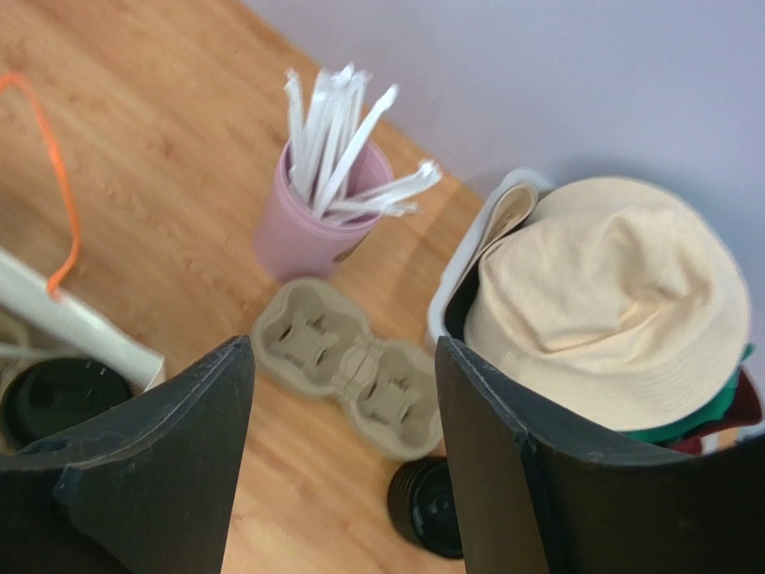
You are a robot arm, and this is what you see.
Q: how far till the fingertips are even with the spare cup tray near (350, 370)
[millimeters]
A: ~178 mm
Q: how far till the fingertips are even with the pink cup near (308, 230)
[millimeters]
A: ~254 mm
Q: how far till the fingertips are even with the hat near (599, 291)
[millimeters]
A: ~208 mm
